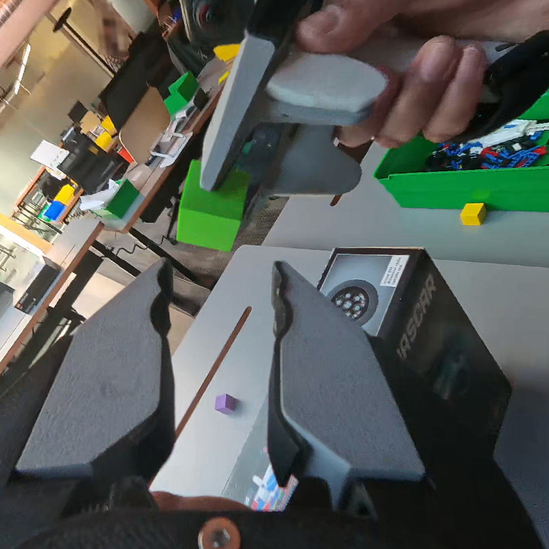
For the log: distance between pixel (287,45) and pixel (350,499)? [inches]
approx 6.4 in
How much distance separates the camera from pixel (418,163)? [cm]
76.1 cm, roughly.
